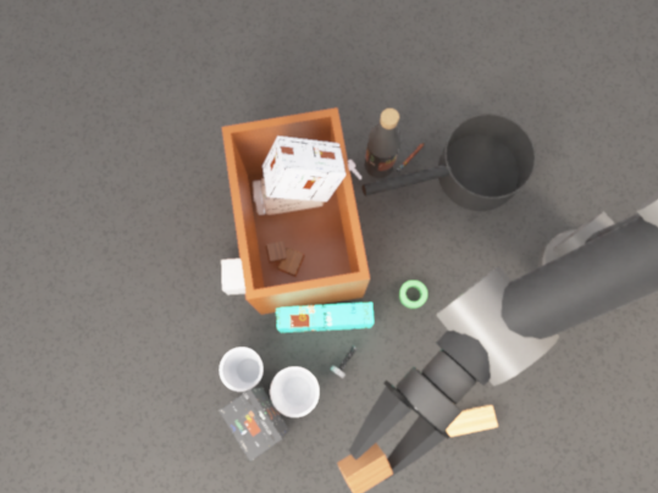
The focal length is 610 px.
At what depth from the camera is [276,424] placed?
3.320ft

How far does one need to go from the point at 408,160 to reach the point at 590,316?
1.986 ft

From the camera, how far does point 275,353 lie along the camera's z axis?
1168mm

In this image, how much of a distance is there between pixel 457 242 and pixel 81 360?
769mm

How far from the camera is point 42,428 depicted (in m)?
1.138

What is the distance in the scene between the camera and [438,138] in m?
1.262

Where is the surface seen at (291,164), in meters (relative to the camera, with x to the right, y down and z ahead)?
(-0.060, -0.130, 0.963)

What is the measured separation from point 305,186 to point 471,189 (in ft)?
1.300

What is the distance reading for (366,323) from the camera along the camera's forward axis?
1097mm

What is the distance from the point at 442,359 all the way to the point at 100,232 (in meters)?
0.764

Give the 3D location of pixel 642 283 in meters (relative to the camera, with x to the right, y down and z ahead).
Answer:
(0.336, 0.040, 0.664)

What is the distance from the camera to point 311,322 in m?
1.095

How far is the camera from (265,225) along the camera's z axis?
48.03 inches

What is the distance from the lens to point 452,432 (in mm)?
1110

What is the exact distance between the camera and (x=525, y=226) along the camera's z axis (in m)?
1.222

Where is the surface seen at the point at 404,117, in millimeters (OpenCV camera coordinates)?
(157, -268, 1273)

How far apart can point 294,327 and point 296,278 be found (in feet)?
0.432
